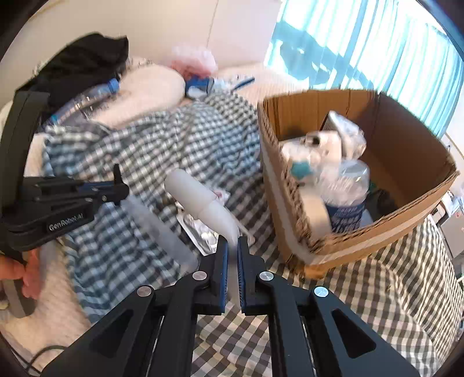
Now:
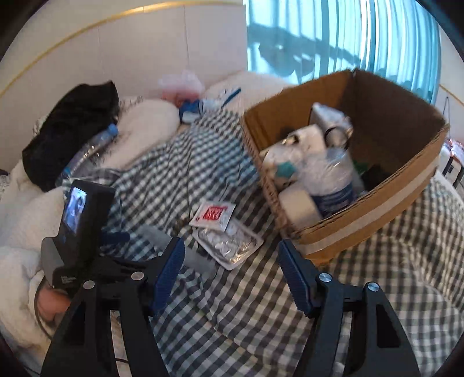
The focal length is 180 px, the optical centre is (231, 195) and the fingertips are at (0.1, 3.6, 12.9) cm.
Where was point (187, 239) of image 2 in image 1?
[170, 221]
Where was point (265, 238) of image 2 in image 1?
[257, 237]
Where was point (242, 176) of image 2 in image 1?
[241, 165]
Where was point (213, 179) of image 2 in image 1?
[209, 161]
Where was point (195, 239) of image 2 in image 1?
[178, 222]
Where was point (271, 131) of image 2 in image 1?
[285, 127]
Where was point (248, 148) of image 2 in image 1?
[266, 135]
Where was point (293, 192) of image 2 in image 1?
[311, 196]
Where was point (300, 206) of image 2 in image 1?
[317, 213]
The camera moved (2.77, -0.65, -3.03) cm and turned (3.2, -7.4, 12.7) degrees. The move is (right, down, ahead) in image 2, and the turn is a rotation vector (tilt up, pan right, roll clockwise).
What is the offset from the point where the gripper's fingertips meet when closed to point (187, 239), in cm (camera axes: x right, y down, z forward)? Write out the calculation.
Match in image 1: (170, 221)
Lens distortion: small
Corrected for the turn = (170, 221) rotated by (-3.2, 7.4, -12.7) degrees = (202, 240)
Shift in x = 202 - 187 = 15 px
Pixels from centre = 202 - 231 = -29 px
Depth = (focal length * move right - pixels from centre * move ahead) / shift = (180 * 2.77 - (-29) * (-3.03)) / 15 = (498.6 - 87.87) / 15 = 410.73 / 15 = 27.4 cm
Right of the camera: about -6.9 cm
Down from the camera: about 7.1 cm
From the fingertips = (right, down, depth) - fingertips = (-6.9, 7.1, 27.4) - (0.1, 3.6, 12.9) = (-7.0, 3.5, 14.5) cm
Between the fingers? no
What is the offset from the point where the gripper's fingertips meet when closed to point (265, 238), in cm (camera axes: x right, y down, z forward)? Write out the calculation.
Match in image 1: (257, 237)
Lens distortion: small
Corrected for the turn = (257, 237) rotated by (-3.2, 7.4, -12.7) degrees = (292, 239)
Shift in x = 292 - 265 = 27 px
Pixels from centre = 292 - 231 = 61 px
Depth = (focal length * move right - pixels from centre * move ahead) / shift = (180 * 2.77 - 61 * (-3.03)) / 27 = (498.6 - (-184.83)) / 27 = 683.43 / 27 = 25.3 cm
Right of the camera: about 5.0 cm
Down from the camera: about 6.3 cm
From the fingertips = (right, down, depth) - fingertips = (5.0, 6.3, 25.3) - (0.1, 3.6, 12.9) = (4.9, 2.7, 12.4) cm
Between the fingers? no
